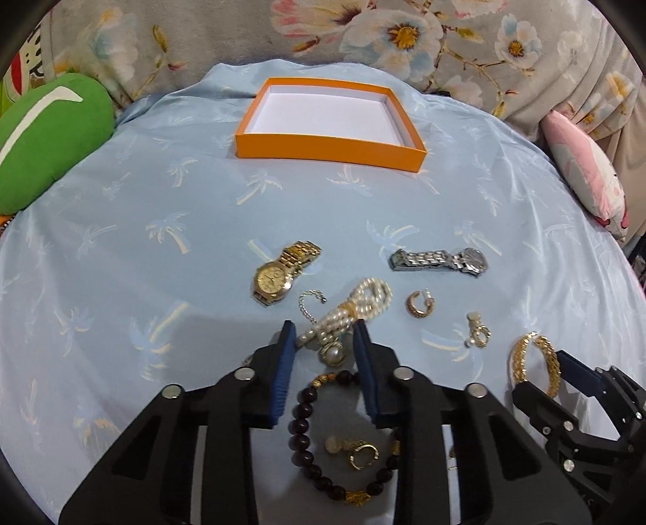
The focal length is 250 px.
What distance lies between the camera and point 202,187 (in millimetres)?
203

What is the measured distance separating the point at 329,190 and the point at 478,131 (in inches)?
14.80

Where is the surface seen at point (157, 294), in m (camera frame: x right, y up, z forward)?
(-0.105, -0.020, 0.132)

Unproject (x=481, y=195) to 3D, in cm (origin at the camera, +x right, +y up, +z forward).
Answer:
(19.3, 8.1, 25.0)

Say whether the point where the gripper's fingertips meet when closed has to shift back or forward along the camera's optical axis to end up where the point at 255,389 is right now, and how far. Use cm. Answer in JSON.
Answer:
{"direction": "back", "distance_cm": 5.7}

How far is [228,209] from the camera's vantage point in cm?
18.7

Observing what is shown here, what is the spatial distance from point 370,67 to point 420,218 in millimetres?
390

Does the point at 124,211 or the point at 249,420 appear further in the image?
the point at 124,211

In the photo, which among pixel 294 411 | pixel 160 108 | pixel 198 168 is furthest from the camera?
pixel 160 108

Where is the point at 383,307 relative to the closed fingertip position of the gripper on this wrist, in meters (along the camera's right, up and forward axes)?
(0.036, 0.008, 0.013)

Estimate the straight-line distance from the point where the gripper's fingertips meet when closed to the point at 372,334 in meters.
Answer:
0.03

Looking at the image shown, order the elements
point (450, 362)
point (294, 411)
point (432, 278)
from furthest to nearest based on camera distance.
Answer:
point (432, 278)
point (450, 362)
point (294, 411)

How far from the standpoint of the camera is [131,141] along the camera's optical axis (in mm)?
247

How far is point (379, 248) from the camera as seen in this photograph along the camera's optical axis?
6.90 inches

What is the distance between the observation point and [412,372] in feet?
0.25

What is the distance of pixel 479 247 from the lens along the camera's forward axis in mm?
190

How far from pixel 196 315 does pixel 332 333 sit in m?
0.08

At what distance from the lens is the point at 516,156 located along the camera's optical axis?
1.287 ft

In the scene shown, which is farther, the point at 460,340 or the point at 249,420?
the point at 460,340

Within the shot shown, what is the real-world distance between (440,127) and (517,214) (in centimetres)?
20.9

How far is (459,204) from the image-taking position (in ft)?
0.75

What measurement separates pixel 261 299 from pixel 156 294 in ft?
0.23

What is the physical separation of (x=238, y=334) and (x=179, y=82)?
513 mm

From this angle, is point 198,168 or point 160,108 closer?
point 198,168

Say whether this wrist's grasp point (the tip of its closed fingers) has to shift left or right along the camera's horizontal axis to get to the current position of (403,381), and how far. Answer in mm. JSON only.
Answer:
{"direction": "right", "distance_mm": 26}

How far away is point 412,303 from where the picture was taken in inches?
5.72

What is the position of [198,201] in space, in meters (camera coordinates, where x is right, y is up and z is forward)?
(-0.107, 0.052, 0.190)
